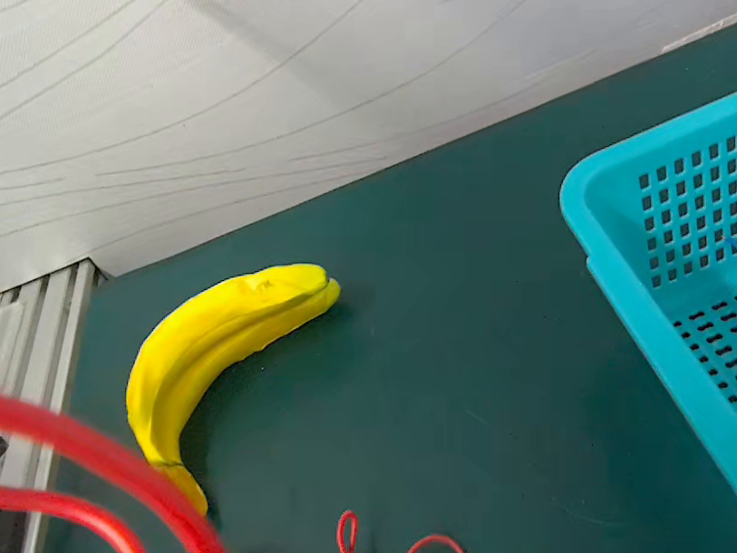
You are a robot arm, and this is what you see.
Input: What's the depth of the surface at [496, 356] in this frame in metres? Answer in JSON.
Output: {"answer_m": 0.398}
Input: In three-dimensional space, how far apart are the surface at [269, 387] and the surface at [203, 447] in metres? Answer in JSON.
Output: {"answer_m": 0.057}
Input: Where along the depth axis is the surface at [269, 387], counting from the camera in metres? Answer in JSON.
Output: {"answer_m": 0.440}
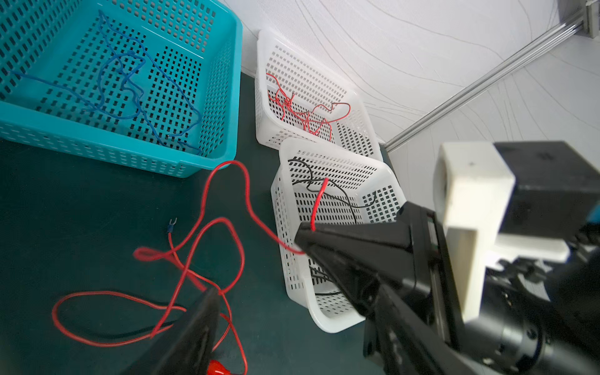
Input: What's the depth of the surface at [503, 90] in this frame in metres? Answer in JSON.
Output: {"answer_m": 0.638}
Input: In three-dimensional space, how far apart are the surface at [349, 241] and the surface at [503, 90] in metres? Answer in JSON.
Output: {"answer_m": 0.824}
Input: Where along the depth axis is the surface at [197, 263], counting from the camera in metres? Answer in JSON.
Output: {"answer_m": 0.286}
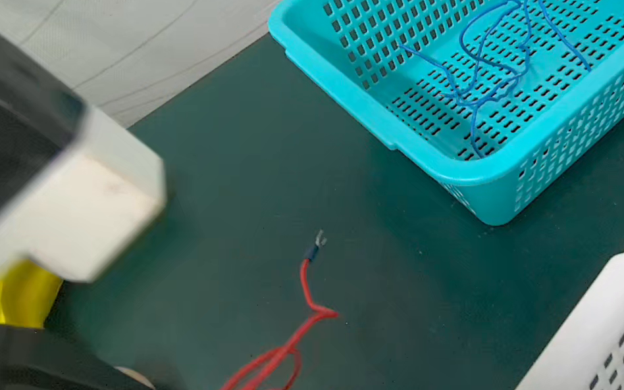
Input: What's the depth of the surface at [311, 346] in this frame in metres? Answer in JSON.
Output: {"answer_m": 0.319}
Input: In three-dimensional space, how far apart are the surface at [542, 245] and the surface at [613, 375] in metres? Answer in JSON.
Output: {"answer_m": 0.139}
Input: Where along the depth axis is the surface at [542, 245], counting from the camera in metres? Answer in JSON.
Output: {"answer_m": 0.280}
